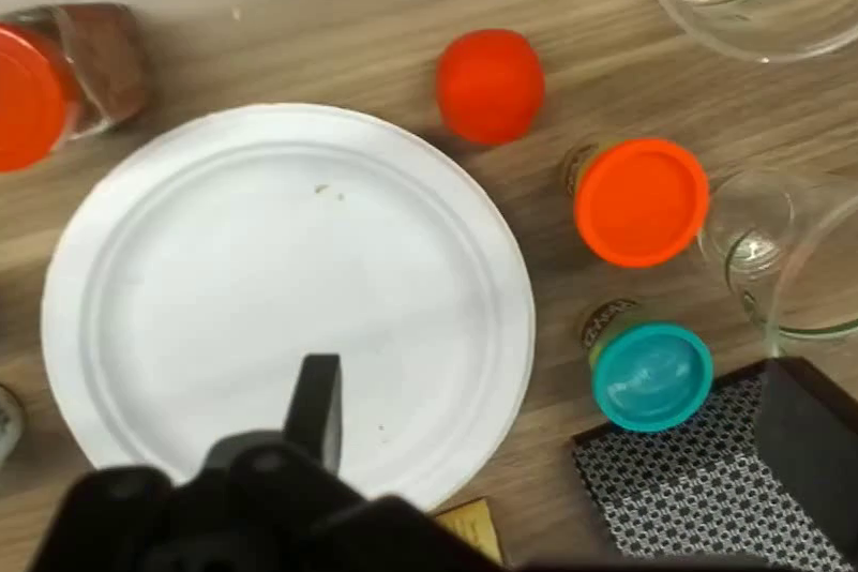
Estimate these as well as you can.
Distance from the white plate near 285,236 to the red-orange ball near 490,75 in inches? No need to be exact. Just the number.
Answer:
5
